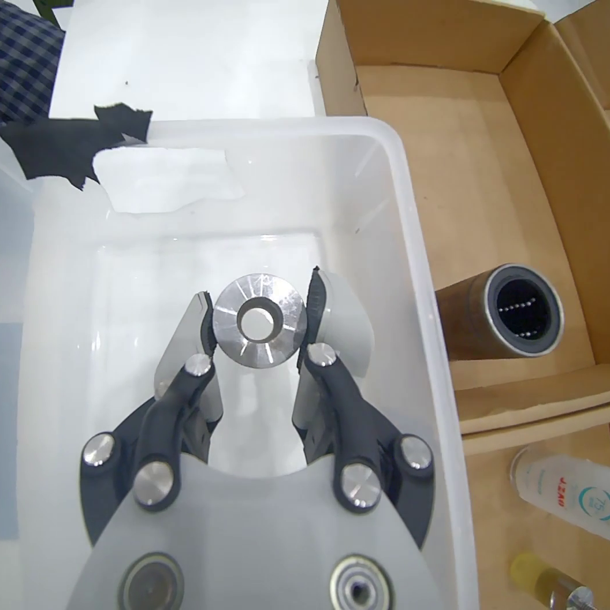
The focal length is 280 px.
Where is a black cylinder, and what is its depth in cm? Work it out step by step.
Location: (475, 320)
Endpoints: (492, 269), (510, 357)
Apparent size = √((510 - 492)² + (357 - 269)²) = 90 px
Physical size ≈ 4.7 cm
Distance from the camera = focal length × physical size / apparent size = 280 × 4.7 / 90 = 14.6 cm
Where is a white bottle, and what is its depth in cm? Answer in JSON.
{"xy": [545, 482], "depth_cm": 15.8}
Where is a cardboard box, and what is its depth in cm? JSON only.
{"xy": [519, 123], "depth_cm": 25.3}
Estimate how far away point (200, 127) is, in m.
0.12
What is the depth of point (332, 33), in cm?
20.0
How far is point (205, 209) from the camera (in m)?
0.18
